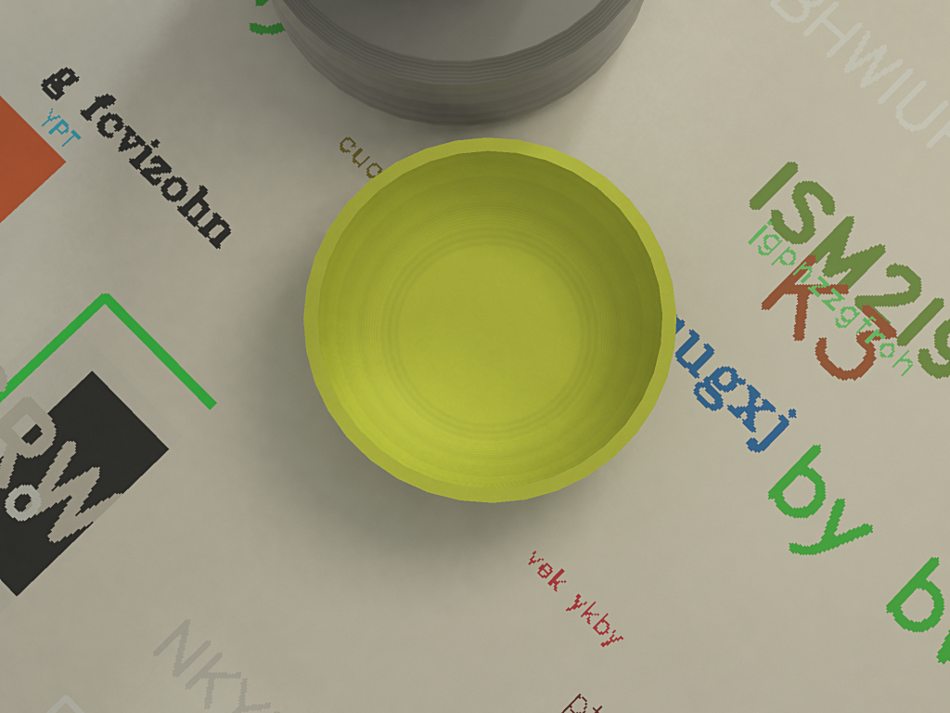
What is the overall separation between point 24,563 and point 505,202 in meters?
0.133

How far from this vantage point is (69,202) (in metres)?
0.398

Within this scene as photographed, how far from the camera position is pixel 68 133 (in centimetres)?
40.1

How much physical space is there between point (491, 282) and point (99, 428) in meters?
0.093

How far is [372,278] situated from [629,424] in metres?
0.067

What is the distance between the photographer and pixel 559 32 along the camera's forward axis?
1.209 ft

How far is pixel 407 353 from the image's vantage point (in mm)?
387

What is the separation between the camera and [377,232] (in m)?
0.383

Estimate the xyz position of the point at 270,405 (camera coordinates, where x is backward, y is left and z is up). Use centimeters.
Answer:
(-38.9, 4.6, -1.1)

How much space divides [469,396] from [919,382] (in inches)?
3.98

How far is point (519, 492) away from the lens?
1.191ft

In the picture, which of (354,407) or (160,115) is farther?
(160,115)

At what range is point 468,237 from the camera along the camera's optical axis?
1.284 ft

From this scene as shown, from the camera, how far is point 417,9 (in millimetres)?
369

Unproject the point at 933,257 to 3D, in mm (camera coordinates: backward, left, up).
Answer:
(-396, -104, 22)

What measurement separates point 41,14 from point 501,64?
11.5 cm

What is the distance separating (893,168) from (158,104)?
0.558 feet

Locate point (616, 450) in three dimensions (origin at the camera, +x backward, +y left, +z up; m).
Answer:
(-0.365, -0.030, -0.020)

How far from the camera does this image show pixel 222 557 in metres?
0.383
